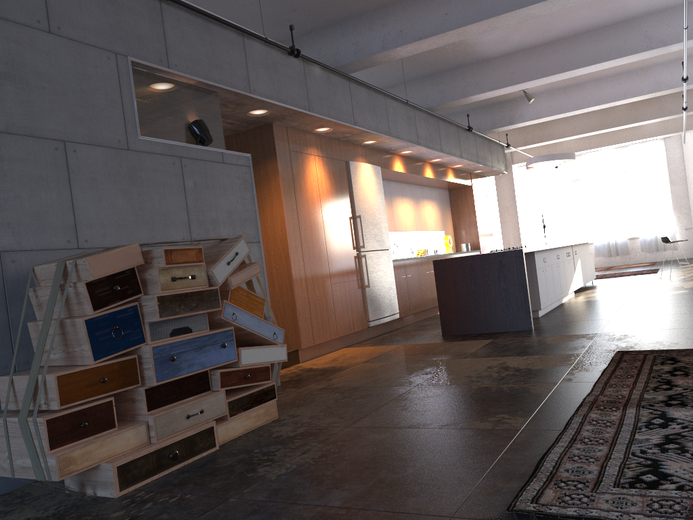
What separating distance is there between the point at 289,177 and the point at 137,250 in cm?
367

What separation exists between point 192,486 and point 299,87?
14.9 feet

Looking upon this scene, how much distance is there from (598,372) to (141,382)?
3.13 meters

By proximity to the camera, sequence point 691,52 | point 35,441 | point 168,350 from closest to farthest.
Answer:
point 35,441 < point 168,350 < point 691,52

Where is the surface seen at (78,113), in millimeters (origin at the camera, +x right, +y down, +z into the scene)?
(-1937, -1054, 3958)

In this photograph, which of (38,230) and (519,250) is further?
(519,250)

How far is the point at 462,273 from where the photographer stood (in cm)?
739

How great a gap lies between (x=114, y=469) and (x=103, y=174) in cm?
205

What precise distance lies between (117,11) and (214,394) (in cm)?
284

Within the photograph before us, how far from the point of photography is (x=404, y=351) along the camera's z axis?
6.67 metres

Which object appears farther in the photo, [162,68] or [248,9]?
[248,9]

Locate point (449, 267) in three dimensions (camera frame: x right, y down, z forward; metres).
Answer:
(0.97, -0.07, 7.46)

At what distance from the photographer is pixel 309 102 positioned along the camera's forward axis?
256 inches

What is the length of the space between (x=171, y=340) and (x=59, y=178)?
4.29ft

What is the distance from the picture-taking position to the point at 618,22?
8.49m

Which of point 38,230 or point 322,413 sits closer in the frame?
point 38,230

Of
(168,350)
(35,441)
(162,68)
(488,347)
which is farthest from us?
(488,347)

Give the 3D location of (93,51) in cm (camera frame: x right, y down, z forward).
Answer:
(-191, -152, 411)

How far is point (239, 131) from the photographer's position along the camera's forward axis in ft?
22.5

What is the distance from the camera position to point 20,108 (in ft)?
11.8

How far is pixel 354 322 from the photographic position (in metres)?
7.85

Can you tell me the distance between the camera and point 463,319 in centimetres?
742

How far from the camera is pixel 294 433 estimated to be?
376 cm
